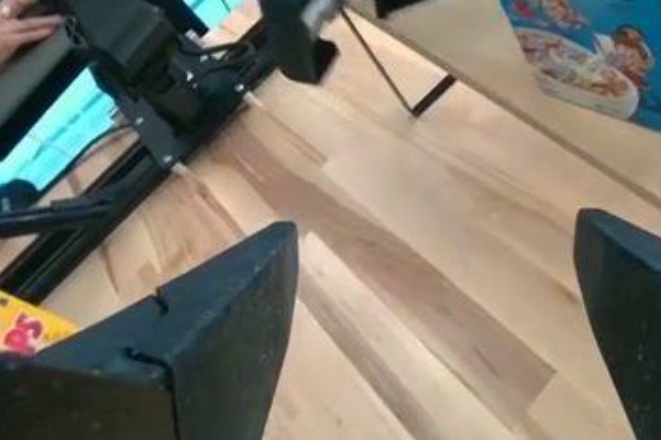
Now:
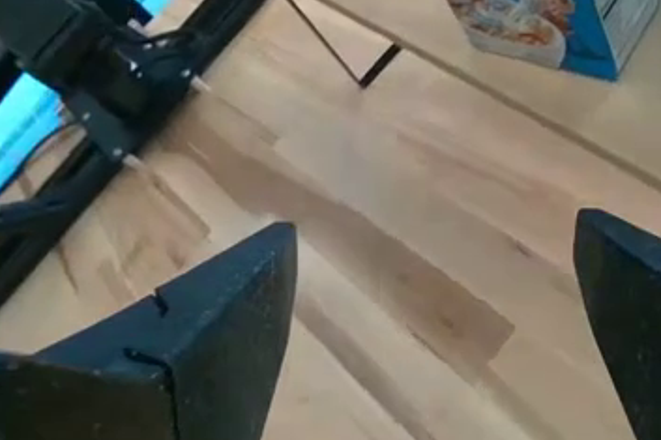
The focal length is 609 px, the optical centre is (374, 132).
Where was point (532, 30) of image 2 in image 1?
[606, 82]
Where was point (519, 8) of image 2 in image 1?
[595, 59]
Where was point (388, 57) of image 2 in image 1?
[442, 88]
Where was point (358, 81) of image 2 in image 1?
[410, 110]
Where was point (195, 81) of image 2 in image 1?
[248, 96]
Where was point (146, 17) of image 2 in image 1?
[203, 30]
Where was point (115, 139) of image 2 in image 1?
[165, 146]
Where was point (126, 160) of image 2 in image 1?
[174, 167]
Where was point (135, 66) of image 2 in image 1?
[191, 76]
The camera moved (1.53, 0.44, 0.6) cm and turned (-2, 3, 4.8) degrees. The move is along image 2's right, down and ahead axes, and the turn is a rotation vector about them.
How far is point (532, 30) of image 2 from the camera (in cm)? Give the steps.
Same point in image 1: (606, 82)
Lens distortion: small
With the camera's turn undone = (606, 82) rotated by (2, -3, -4.8) degrees = (565, 44)
Disparity in x = 565 - 532 = 33 px
Pixels from centre = 565 - 374 = 191 px
Depth = (focal length * move right - pixels from centre * move ahead) / disparity = (609 * 1.53 - 191 * 0.6) / 33 = (931.77 - 114.6) / 33 = 817.17 / 33 = 24.8 cm
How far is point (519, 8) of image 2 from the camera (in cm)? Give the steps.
Same point in image 1: (595, 59)
Lens distortion: small
With the camera's turn undone = (595, 59) rotated by (2, -3, -4.8) degrees = (553, 22)
Disparity in x = 553 - 519 = 34 px
Pixels from centre = 553 - 374 = 179 px
Depth = (focal length * move right - pixels from centre * move ahead) / disparity = (609 * 1.53 - 179 * 0.6) / 34 = (931.77 - 107.4) / 34 = 824.37 / 34 = 24.2 cm
